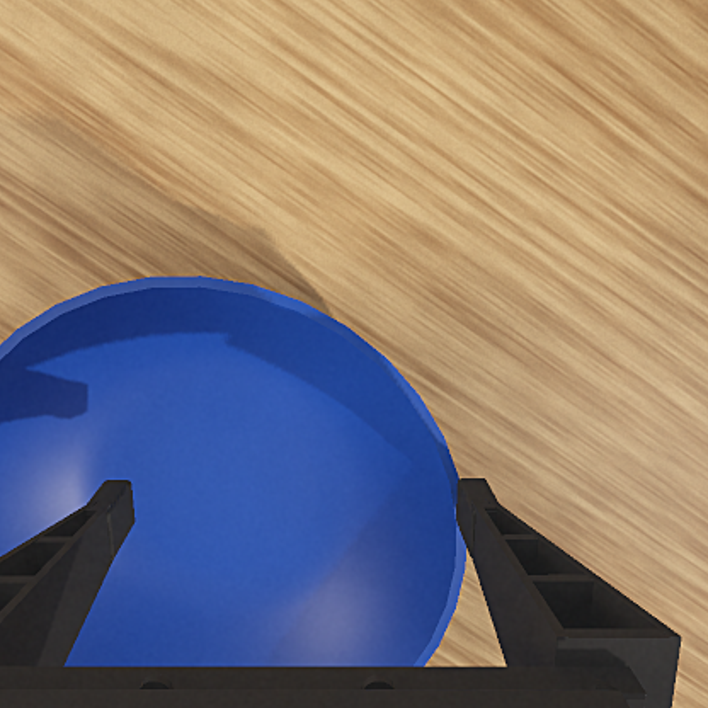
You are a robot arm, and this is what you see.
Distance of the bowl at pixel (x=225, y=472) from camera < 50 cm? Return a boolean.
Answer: True
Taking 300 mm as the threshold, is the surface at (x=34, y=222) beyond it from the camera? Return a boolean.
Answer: False
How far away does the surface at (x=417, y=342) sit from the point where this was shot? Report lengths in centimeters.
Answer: 19.4 cm
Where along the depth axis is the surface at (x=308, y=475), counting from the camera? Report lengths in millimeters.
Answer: 202 mm
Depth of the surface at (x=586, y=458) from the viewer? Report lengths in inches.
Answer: 8.1 in
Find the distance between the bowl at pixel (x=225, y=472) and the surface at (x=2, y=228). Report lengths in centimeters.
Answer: 11.3 cm
